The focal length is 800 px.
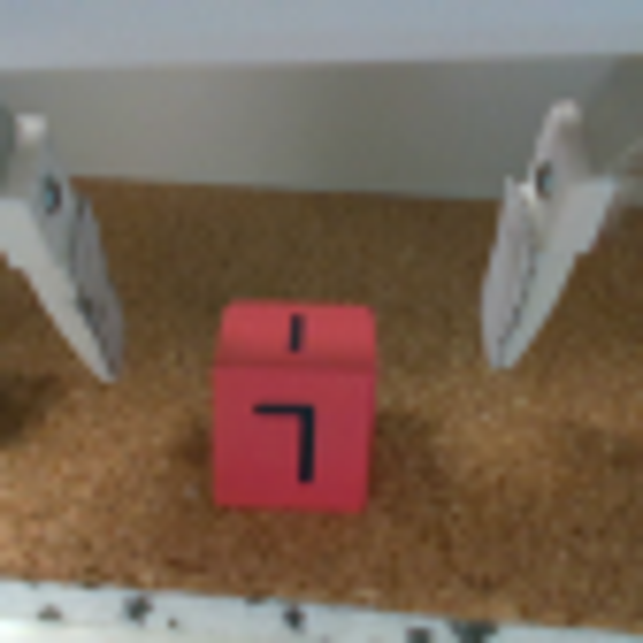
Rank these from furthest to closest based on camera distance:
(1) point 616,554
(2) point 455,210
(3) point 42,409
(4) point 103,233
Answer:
(2) point 455,210, (4) point 103,233, (3) point 42,409, (1) point 616,554

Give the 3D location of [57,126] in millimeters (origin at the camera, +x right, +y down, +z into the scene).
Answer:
(-147, -107, 440)

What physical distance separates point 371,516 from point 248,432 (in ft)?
0.109

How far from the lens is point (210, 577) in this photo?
0.159 metres

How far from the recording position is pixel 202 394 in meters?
0.224

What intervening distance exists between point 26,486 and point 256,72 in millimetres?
294

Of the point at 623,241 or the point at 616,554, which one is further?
the point at 623,241

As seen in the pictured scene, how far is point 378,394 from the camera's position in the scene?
0.227 m

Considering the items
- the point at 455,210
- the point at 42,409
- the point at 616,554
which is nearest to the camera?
the point at 616,554

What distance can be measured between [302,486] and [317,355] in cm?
2.9

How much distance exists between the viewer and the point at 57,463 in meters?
0.192

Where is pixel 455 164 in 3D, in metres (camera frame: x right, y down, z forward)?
(0.068, -0.086, 0.435)

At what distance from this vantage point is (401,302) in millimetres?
290

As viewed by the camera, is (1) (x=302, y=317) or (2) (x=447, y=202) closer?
(1) (x=302, y=317)

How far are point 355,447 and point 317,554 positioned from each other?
0.92 inches

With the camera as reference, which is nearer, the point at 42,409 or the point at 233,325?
the point at 233,325

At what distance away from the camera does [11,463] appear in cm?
19.1

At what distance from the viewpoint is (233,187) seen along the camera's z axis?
1.399ft

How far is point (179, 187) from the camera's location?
0.422 m

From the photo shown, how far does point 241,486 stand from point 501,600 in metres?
0.059

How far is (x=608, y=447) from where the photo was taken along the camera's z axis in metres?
0.206

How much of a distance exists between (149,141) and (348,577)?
0.332 meters

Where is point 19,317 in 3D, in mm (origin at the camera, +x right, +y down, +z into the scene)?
(-102, -2, 266)
